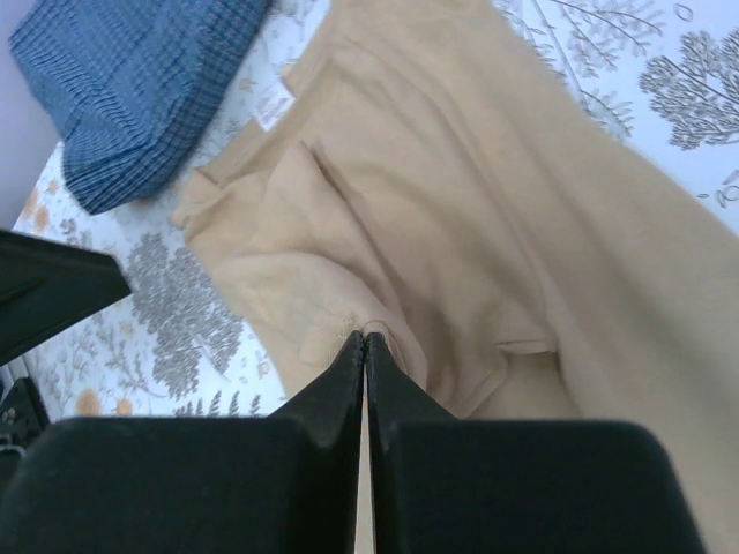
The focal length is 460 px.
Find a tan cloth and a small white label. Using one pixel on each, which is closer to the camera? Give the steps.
Tan cloth: at (434, 196), depth ≈ 23.7 cm
Small white label: at (275, 100), depth ≈ 31.0 cm
Comparison: 23.7 < 31.0
Closer to the camera: tan cloth
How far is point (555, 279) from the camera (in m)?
0.207
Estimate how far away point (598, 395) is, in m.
0.190
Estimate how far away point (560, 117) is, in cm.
21.6
